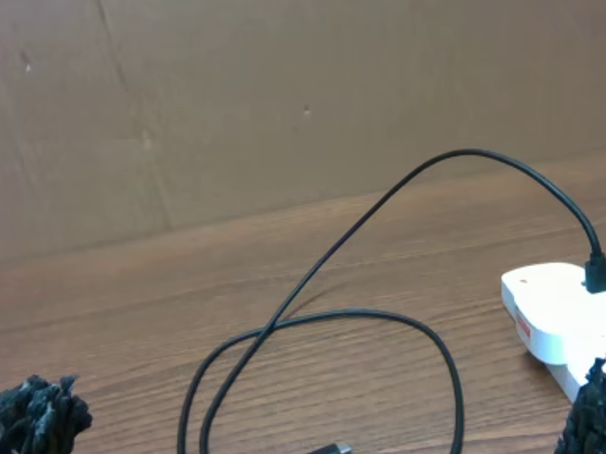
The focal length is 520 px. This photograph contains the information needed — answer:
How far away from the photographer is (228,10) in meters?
0.55

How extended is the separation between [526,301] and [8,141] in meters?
0.58

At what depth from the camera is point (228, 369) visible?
1.290 ft

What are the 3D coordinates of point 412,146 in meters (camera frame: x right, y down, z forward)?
(0.132, -0.097, 0.612)

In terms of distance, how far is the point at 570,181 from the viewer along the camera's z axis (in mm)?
553

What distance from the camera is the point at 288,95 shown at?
1.921ft

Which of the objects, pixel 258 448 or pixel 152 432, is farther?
pixel 152 432

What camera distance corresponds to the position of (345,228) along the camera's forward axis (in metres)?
0.56

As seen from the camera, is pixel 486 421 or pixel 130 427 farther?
pixel 130 427

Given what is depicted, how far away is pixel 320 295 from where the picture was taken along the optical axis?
0.46 meters

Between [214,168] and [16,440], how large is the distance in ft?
1.83

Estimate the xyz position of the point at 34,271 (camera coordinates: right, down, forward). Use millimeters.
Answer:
(-322, 53, 626)

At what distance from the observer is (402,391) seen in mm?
336

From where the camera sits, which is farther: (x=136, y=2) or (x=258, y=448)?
(x=136, y=2)

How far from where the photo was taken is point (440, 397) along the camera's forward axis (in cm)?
32.6

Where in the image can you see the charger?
(458, 154)

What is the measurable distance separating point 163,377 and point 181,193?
287 mm

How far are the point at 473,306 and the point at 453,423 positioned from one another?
117mm
